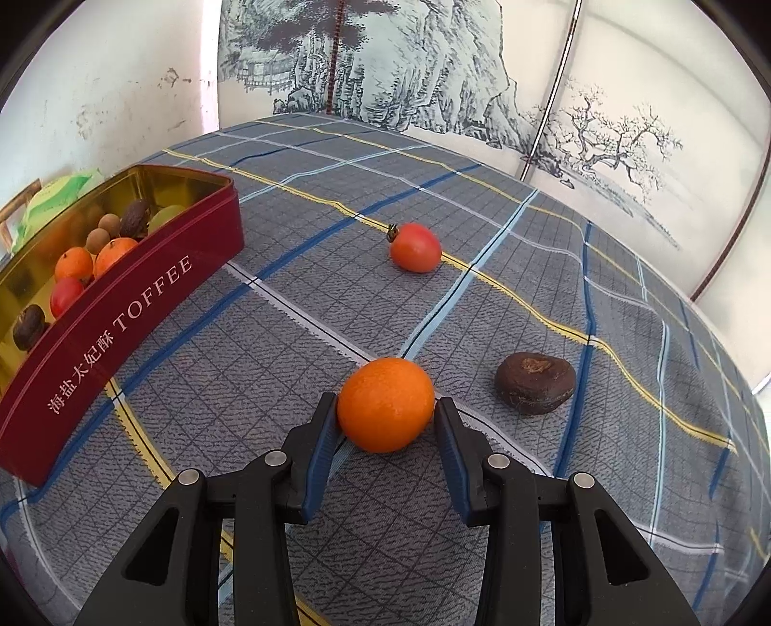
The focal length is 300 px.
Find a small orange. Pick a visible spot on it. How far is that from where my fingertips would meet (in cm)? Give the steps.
Where the fingertips would meet: at (389, 407), depth: about 12.9 cm
Small orange: at (386, 398), depth: about 10.0 cm
Ahead = object depth - fingertip depth = 10.0 - 12.9 = -2.9 cm
Right of the fingertips: about -0.1 cm
Down from the fingertips: about -1.1 cm
Total distance = sqrt(ahead^2 + right^2 + down^2) = sqrt((-2.9)^2 + (-0.1)^2 + (-1.1)^2) = 3.1 cm
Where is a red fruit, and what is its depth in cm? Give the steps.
Location: (416, 251)
Opposite edges: (390, 250), (440, 245)
Size in the image = sqrt((440 - 390)^2 + (250 - 245)^2) = 50 px
Real size: about 3.3 cm
Depth = focal length * real size / size in the image = 300 * 3.3 / 50 = 19.8 cm
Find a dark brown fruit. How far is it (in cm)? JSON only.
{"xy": [534, 383], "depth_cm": 12.4}
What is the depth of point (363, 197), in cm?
26.4
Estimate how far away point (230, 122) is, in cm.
72.0
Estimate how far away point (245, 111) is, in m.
0.672
